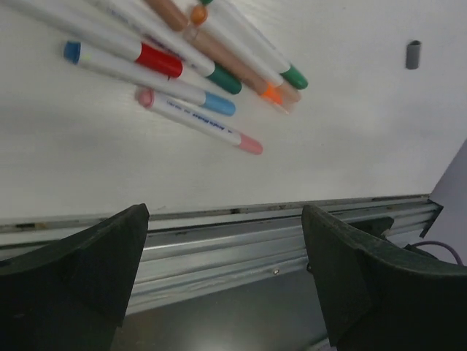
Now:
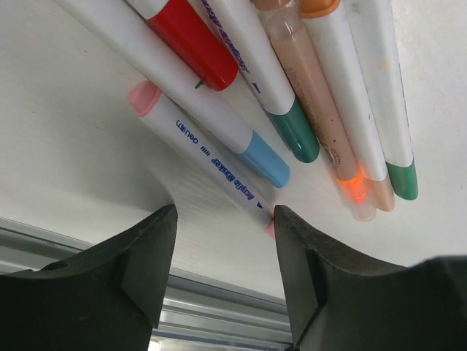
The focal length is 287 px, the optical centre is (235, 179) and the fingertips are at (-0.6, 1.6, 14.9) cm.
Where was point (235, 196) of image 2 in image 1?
[214, 131]
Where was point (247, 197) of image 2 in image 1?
[221, 128]
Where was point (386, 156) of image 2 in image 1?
[276, 70]
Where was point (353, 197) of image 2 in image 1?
[274, 102]
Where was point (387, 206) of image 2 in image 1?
[296, 98]
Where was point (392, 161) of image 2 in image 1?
[281, 71]
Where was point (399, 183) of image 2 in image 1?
[294, 81]
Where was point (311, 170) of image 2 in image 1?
[244, 96]
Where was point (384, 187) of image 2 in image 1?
[287, 87]
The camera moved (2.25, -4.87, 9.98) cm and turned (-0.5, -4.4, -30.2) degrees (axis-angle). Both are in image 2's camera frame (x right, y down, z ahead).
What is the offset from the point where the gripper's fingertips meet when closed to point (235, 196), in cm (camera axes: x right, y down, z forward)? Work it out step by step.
Match in image 1: (214, 131)
Lens distortion: small
Corrected for the turn = (214, 131) rotated by (0.5, 4.4, 30.2) degrees = (263, 130)
Parallax in y = 130 - 196 = -66 px
Pixels from centre = 130 - 179 = -49 px
Depth = (focal length * move down - pixels from centre * move ahead) / parallax = (287 * (-4.87) - (-49) * 9.98) / (-66) = (-1397.69 - (-489.02)) / (-66) = -908.67 / (-66) = 13.8 cm
Right of the camera = (x - centre x) * depth / focal length = (235 - 235) * 13.8 / 287 = 0.0 cm
Down from the camera = (y - centre y) * depth / focal length = (196 - 179) * 13.8 / 287 = 0.8 cm
From the fingertips = (right, down, depth) - fingertips = (0.0, 0.8, 13.8) - (-0.6, 1.6, 14.9) = (0.6, -0.8, -1.1) cm
Between the fingers? maybe
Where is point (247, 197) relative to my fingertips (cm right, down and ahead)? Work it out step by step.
Match in image 1: (221, 128)
Lens distortion: small
Corrected for the turn = (221, 128) rotated by (0.5, 4.4, 30.2) degrees = (270, 131)
Parallax in y = 131 - 197 = -66 px
Pixels from centre = 131 - 179 = -48 px
Depth = (focal length * move down - pixels from centre * move ahead) / parallax = (287 * (-4.87) - (-48) * 9.98) / (-66) = (-1397.69 - (-479.04)) / (-66) = -918.65 / (-66) = 13.9 cm
Right of the camera = (x - centre x) * depth / focal length = (247 - 235) * 13.9 / 287 = 0.6 cm
Down from the camera = (y - centre y) * depth / focal length = (197 - 179) * 13.9 / 287 = 0.9 cm
From the fingertips = (right, down, depth) - fingertips = (0.6, 0.9, 13.9) - (-0.6, 1.6, 14.9) = (1.2, -0.7, -1.0) cm
Between the fingers? maybe
